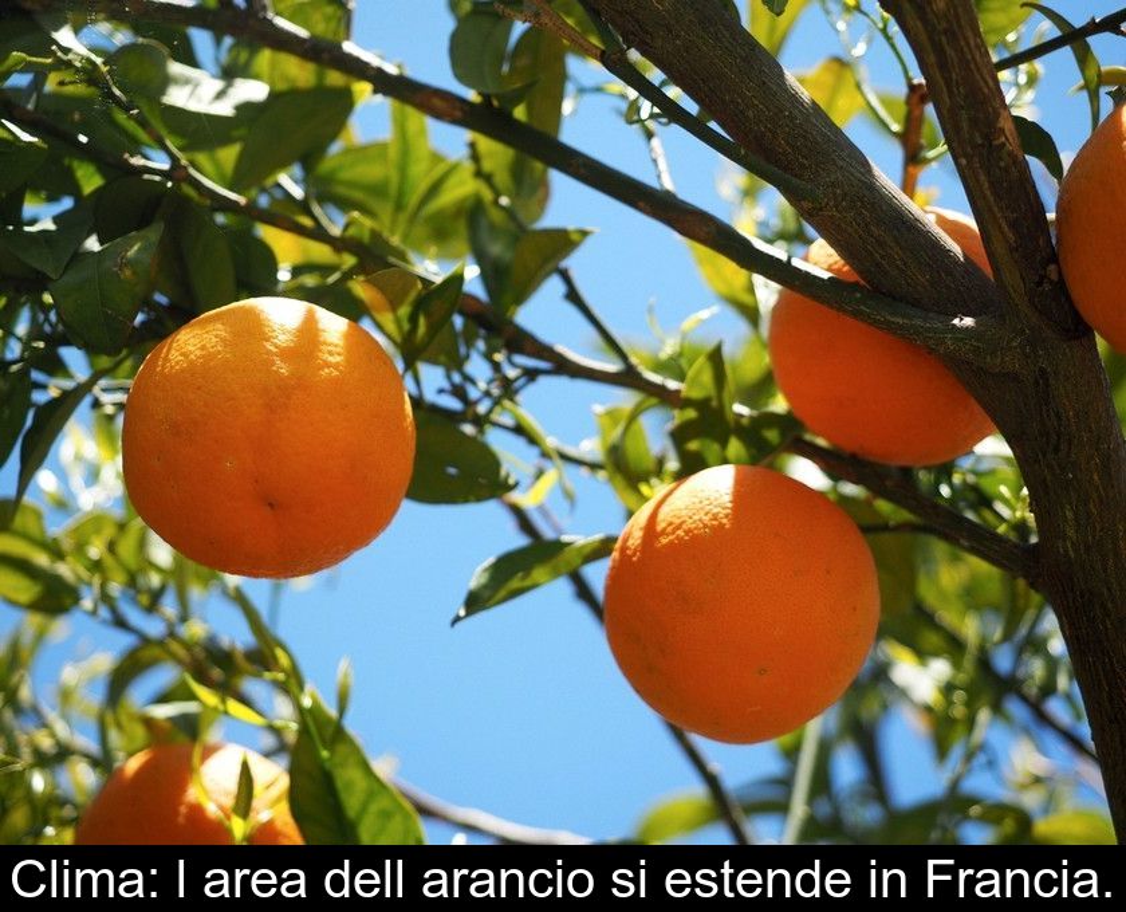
Give the depth of the green leaf near (528, 109) relative to the camera. Use centimeters. Just the number. -> 59
Give your best guess for how wide the orange near (267, 437) is. Use centimeters. Just the number. -> 7
I need to know which of the twig near (674, 731) and the sunlit leaf near (530, 570) is farther from the camera. -> twig
Guess how far the tree branch near (924, 507) is from the lens. Use centimeters. Just the number. -> 54
